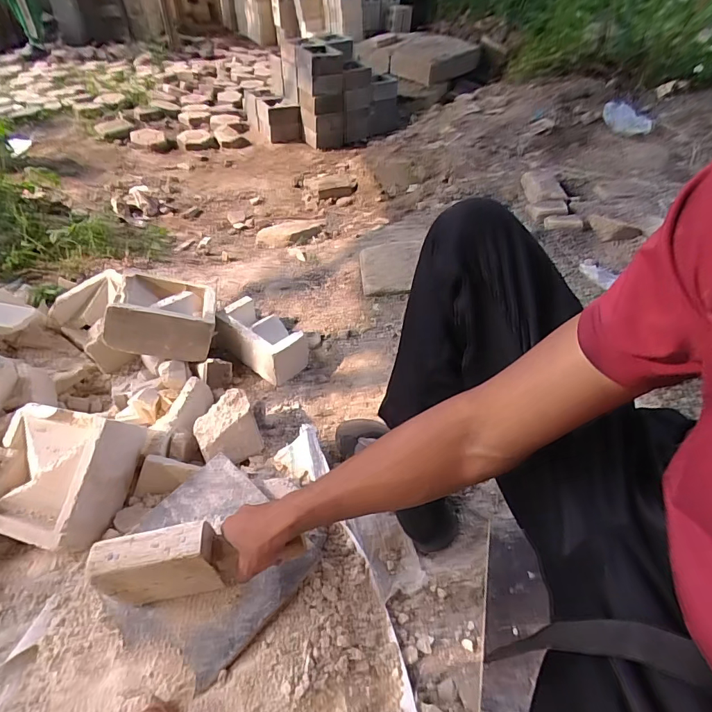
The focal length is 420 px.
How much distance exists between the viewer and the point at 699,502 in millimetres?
273

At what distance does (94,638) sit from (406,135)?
2.19 metres

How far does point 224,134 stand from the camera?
252.4 cm

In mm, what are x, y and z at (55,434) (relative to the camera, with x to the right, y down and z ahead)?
(-501, 129, 683)

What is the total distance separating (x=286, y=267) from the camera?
1.24 meters

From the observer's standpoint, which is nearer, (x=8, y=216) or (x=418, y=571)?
(x=418, y=571)

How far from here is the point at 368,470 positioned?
42.2 centimetres

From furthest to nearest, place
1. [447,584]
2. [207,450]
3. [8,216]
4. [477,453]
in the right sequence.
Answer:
1. [8,216]
2. [207,450]
3. [447,584]
4. [477,453]

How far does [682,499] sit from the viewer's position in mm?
293

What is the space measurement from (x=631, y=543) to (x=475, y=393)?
16.4 cm

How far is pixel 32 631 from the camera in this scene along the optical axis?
56.5 cm

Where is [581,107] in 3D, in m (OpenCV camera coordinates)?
(1.106, -1.223, 2.071)

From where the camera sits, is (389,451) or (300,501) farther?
(300,501)

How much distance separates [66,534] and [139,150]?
231.9 cm

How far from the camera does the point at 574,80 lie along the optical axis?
2.22 metres

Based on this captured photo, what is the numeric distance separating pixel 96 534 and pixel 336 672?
420 millimetres

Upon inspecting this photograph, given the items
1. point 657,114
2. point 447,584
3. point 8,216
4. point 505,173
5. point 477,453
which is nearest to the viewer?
point 477,453

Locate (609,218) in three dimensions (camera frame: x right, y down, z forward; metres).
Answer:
(0.809, -0.442, 1.357)

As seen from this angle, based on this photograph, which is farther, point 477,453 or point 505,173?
point 505,173

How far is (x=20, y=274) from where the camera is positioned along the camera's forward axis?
1146 millimetres

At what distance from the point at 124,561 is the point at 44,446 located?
0.31m

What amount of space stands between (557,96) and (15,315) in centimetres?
243.3

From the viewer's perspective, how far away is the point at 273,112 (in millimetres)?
2531
